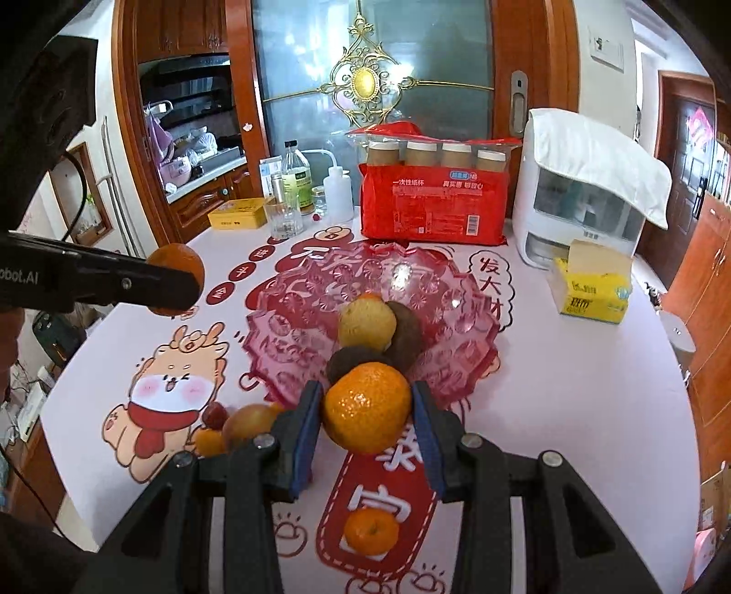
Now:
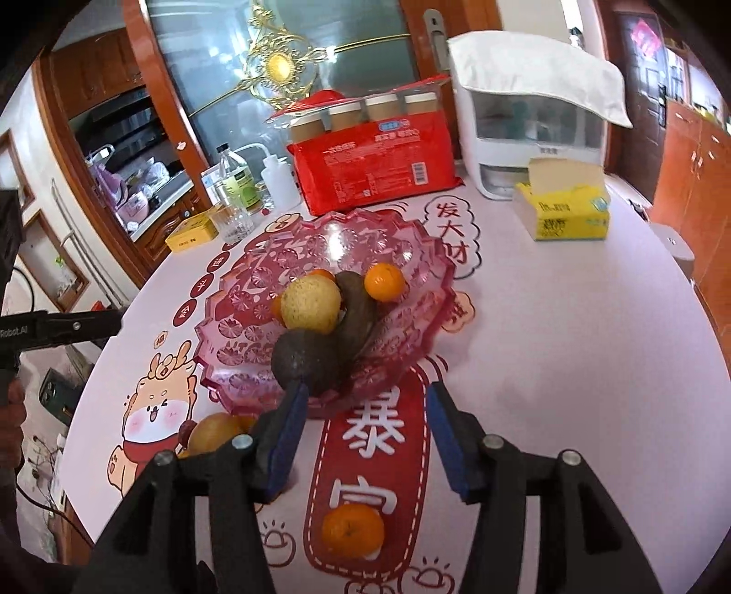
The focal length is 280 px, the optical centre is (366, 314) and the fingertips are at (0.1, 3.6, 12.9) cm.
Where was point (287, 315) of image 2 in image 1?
[346, 329]
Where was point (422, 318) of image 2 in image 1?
[459, 362]
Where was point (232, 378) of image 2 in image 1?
[279, 375]
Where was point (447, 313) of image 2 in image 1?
[485, 365]
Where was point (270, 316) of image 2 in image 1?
[315, 323]
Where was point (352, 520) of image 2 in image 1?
[380, 521]
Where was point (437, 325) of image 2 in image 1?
[475, 374]
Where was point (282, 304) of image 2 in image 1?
[343, 319]
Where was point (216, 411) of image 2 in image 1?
[253, 401]
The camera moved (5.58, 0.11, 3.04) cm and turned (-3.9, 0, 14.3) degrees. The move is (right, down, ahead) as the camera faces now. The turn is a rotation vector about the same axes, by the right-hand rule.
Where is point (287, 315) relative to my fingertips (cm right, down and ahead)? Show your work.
Same point in image 1: (346, 329)
Lens distortion: small
Without the rotation = (346, 329) rotated by (3.9, 0, -14.3) degrees = (348, 315)
Parallax in x = 348 - 287 = 61 px
Pixels from centre = 348 - 366 = -18 px
Depth = (focal length · move right - pixels from centre · move ahead) / parallax = (280 · 5.58 - (-18) · 3.04) / 61 = (1562.4 - (-54.72)) / 61 = 1617.12 / 61 = 26.5 cm
Right of the camera ≈ -7.7 cm
Down from the camera ≈ 0.0 cm
Offset = (right, down, depth) - fingertips = (-7.7, 0.0, 26.5) - (0.1, 3.6, 12.9) = (-7.8, -3.6, 13.6) cm
Would closing now pinch that exact spot? no
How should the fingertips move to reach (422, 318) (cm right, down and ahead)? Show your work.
Same point in image 1: (459, 362)
Lens distortion: too large to triangulate
Estimated depth ≈ 23.6 cm
Right of the camera = (x - centre x) · depth / focal length = (422 - 366) · 23.6 / 280 = 4.7 cm
Down from the camera = (y - centre y) · depth / focal length = (318 - 314) · 23.6 / 280 = 0.3 cm
Offset = (right, down, depth) - fingertips = (4.7, 0.3, 23.6) - (0.1, 3.6, 12.9) = (4.6, -3.3, 10.7) cm
Would closing now pinch that exact spot? no
